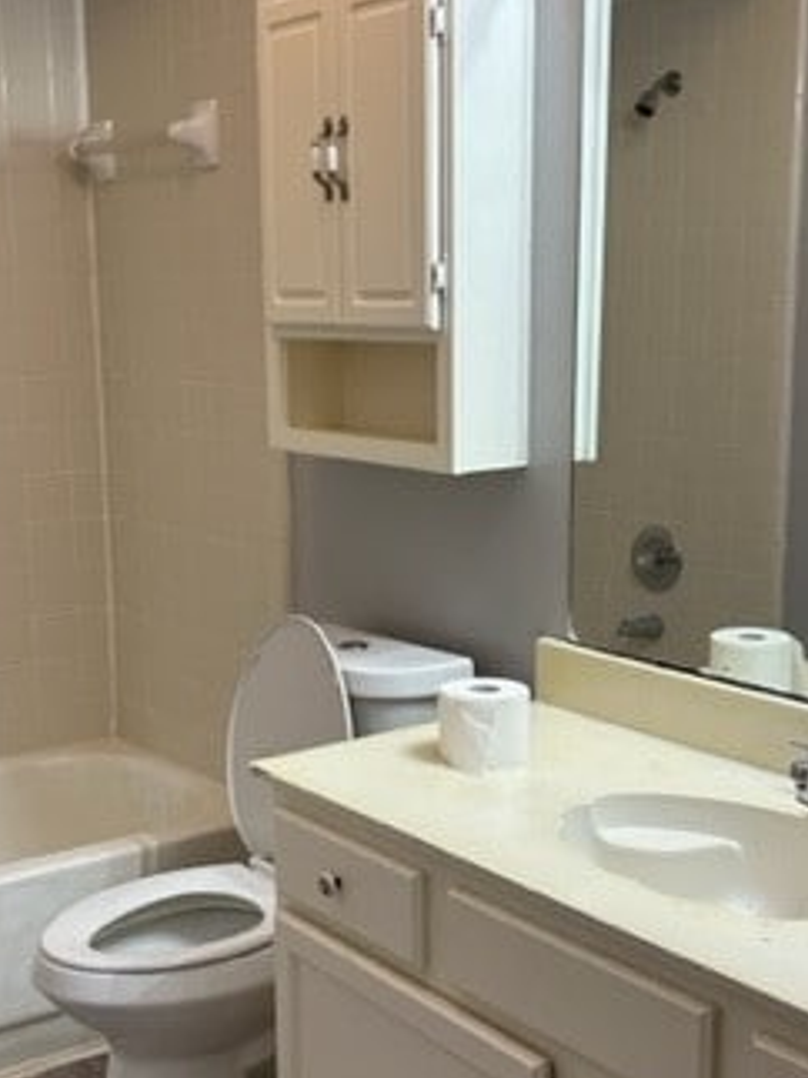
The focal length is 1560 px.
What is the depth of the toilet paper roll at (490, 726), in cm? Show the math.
Opposite edges: (484, 677), (484, 774)
Real size ≈ 13.1 cm
Apparent size = 774 - 677 = 97 px
Distance = focal length * real size / apparent size = 1560 * 13.1 / 97 = 210.7 cm
